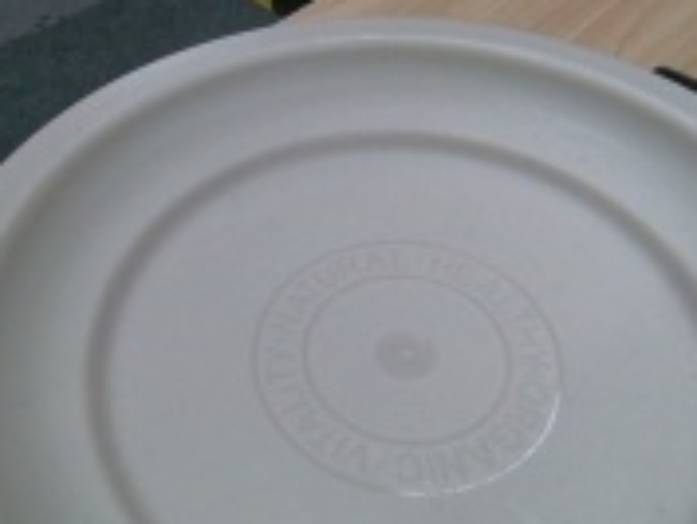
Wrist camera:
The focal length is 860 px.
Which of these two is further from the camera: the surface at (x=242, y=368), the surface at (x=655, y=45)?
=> surface at (x=655, y=45)
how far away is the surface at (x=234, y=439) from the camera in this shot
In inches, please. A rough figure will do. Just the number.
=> 3
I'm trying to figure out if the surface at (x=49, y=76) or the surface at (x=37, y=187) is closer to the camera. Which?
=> surface at (x=37, y=187)
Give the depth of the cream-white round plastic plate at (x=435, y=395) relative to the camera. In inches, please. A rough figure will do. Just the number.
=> 3
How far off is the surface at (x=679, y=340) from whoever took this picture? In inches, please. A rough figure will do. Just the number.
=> 3
